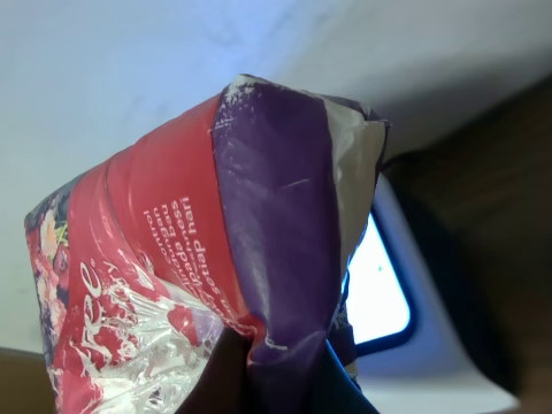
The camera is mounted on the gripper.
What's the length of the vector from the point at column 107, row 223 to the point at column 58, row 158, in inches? Around 8.8in.
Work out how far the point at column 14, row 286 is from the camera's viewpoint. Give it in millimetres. Around 498mm.
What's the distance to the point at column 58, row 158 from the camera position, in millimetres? Around 292mm.
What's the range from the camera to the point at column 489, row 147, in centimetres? Around 24.4cm.
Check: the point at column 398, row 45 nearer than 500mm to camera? Yes.
